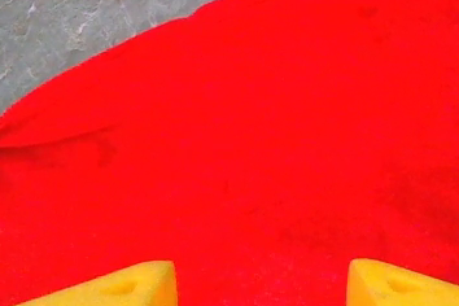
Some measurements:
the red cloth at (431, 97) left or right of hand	Right
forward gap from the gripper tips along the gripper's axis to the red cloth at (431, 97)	0.110 m
